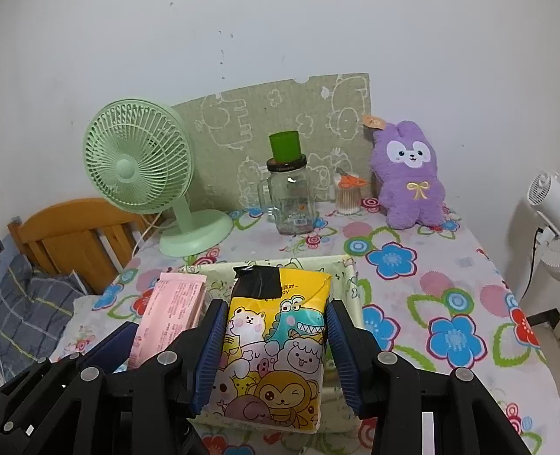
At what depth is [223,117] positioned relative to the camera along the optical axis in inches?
21.58

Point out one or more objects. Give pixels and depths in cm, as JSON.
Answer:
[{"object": "table", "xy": [430, 289], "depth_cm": 32.2}, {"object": "jar", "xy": [289, 198], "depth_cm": 46.6}, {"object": "fan", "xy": [140, 168], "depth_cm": 37.4}]

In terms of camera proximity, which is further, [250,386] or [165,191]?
[165,191]

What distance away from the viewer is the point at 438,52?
406 mm

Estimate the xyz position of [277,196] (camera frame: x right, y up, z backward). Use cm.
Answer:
(-0.4, 5.4, -47.2)

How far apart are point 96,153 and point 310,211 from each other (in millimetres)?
398

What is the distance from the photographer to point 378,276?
0.368 metres

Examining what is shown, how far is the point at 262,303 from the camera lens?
0.111m

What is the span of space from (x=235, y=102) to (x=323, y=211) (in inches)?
12.06

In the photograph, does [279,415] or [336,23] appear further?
[336,23]

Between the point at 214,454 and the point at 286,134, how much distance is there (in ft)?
1.507

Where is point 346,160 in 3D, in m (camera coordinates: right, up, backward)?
(0.147, 0.150, -0.566)

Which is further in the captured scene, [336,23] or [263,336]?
[336,23]

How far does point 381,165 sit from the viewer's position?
473 millimetres

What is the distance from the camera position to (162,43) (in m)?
0.458

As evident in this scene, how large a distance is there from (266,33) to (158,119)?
0.969 feet

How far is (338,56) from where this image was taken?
455 millimetres

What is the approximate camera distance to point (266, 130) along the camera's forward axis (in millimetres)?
554
